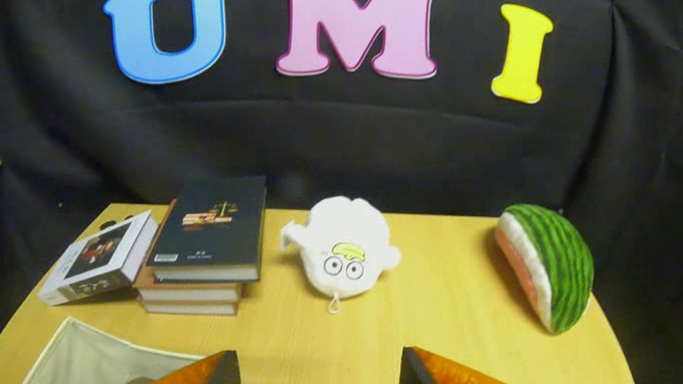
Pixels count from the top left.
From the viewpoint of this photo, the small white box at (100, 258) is 43.7 centimetres away.
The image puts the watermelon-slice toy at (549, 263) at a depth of 43.8 centimetres.
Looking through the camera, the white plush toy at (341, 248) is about 50.1 centimetres away.
